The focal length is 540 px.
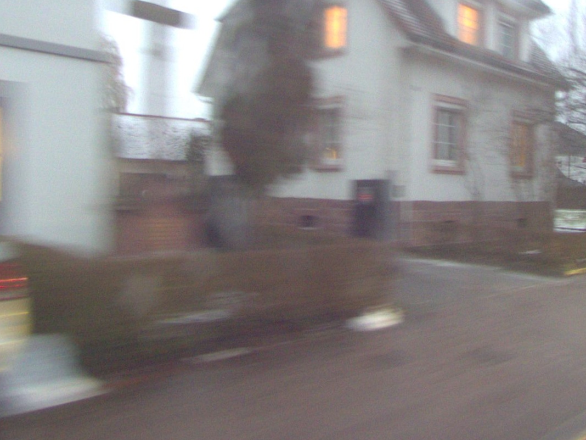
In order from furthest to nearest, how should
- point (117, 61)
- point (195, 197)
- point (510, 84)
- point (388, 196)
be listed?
point (510, 84)
point (388, 196)
point (117, 61)
point (195, 197)

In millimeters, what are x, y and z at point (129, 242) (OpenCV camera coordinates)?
(-2096, 274, 7128)

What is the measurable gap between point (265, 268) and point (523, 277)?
5353 mm

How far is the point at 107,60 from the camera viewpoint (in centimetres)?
839

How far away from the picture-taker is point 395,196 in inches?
478

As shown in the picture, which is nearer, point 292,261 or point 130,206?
point 292,261

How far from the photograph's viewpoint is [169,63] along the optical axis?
720 centimetres

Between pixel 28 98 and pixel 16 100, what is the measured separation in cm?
16

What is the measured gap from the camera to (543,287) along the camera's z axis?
26.2 feet

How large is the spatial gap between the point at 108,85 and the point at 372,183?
6419 millimetres

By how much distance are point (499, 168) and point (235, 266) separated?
1188cm

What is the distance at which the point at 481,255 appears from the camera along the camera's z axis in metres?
10.5

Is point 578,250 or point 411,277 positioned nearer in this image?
point 411,277

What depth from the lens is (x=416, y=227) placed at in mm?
12661

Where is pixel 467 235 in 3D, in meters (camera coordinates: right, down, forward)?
(3.50, 0.30, 10.76)

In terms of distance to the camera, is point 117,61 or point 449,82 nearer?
point 117,61

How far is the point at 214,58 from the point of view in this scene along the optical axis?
481cm

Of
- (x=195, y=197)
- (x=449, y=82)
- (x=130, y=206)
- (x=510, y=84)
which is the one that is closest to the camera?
(x=130, y=206)

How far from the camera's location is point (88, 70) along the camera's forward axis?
26.3 feet

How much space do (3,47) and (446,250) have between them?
8508 mm

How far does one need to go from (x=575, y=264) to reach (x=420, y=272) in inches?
114

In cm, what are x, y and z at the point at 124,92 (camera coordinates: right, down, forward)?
(-252, -185, 825)

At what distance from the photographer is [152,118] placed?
7.31 meters
